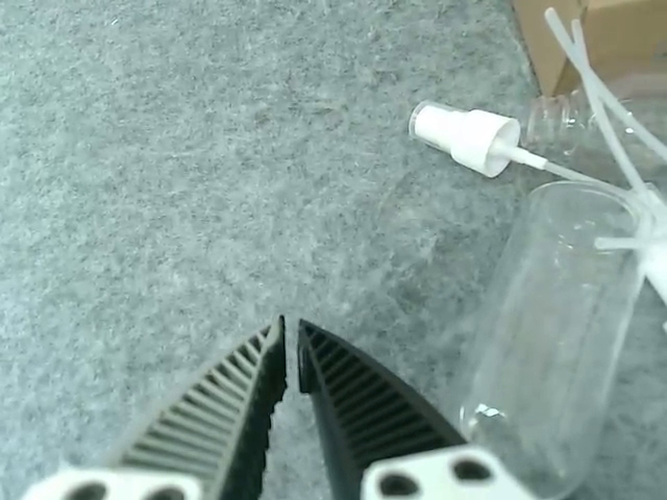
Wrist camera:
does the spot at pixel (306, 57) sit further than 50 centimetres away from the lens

No

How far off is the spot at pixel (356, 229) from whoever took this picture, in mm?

Approx. 198 millimetres

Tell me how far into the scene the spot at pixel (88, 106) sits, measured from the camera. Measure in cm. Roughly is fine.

Approx. 26 centimetres

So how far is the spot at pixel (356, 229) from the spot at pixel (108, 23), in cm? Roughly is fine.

Approx. 21 centimetres

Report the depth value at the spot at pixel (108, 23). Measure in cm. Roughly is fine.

Approx. 29 centimetres

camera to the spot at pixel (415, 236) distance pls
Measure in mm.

Approx. 192 millimetres

